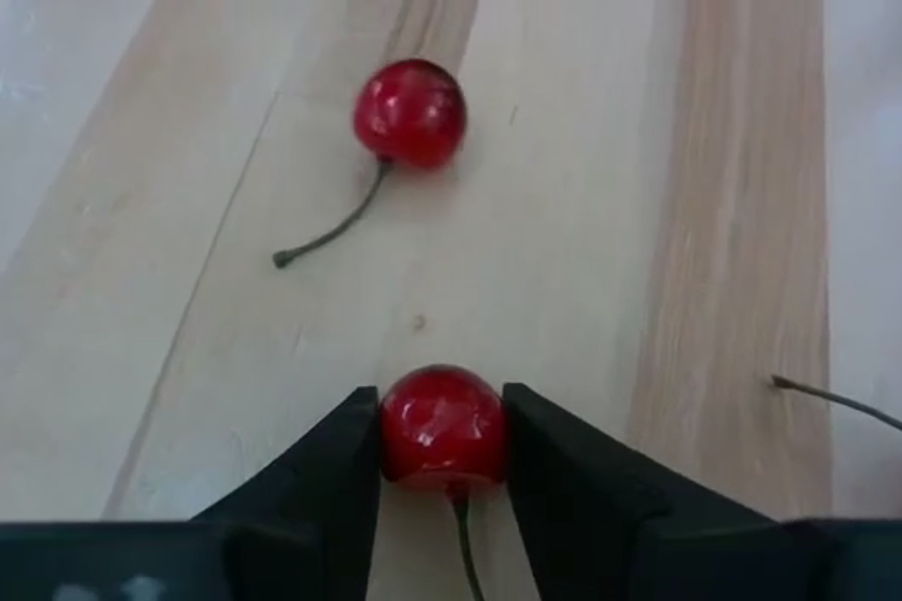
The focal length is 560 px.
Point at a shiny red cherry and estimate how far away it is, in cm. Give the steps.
Position in the image: (444, 428)
Edges: (444, 366), (444, 490)
Apparent size = 490 − 366 = 124 px
Physical size ≈ 2.0 cm
Distance from the camera = focal length × physical size ÷ apparent size = 560 × 2.0 ÷ 124 = 9.0 cm
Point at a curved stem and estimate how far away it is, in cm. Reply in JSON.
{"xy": [287, 254], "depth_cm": 11.5}
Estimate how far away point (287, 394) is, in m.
0.106
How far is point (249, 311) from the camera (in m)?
0.112
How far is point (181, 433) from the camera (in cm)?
10.4
